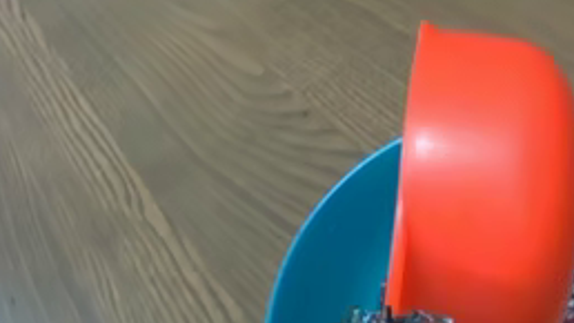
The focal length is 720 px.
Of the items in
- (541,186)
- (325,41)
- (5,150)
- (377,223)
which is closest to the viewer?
(541,186)

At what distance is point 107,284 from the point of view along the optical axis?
19.86 inches

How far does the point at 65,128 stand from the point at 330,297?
0.38 metres

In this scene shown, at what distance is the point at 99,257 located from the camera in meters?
0.52

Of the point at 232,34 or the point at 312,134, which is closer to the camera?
the point at 312,134

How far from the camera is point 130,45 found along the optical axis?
677 mm

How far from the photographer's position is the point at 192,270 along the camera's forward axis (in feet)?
1.56

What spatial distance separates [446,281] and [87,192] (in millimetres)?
479

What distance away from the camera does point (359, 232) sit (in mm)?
331

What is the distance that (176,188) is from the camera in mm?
531

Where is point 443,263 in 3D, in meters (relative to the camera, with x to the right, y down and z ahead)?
(0.028, 0.018, 0.125)

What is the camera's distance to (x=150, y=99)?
2.011 ft

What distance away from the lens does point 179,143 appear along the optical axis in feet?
1.83

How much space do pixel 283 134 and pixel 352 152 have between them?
62 mm

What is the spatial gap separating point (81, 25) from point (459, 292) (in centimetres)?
67.5

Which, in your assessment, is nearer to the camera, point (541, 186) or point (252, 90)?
point (541, 186)

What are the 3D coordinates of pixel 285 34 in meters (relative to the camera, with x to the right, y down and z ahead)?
(0.000, -0.103, 0.585)

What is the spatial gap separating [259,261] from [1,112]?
1.181 ft

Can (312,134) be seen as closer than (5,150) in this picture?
Yes

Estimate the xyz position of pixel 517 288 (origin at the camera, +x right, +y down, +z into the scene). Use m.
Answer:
(0.040, 0.022, 0.124)

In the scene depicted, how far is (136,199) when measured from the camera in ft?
1.78

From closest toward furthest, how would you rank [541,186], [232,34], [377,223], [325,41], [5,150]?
[541,186] → [377,223] → [325,41] → [232,34] → [5,150]
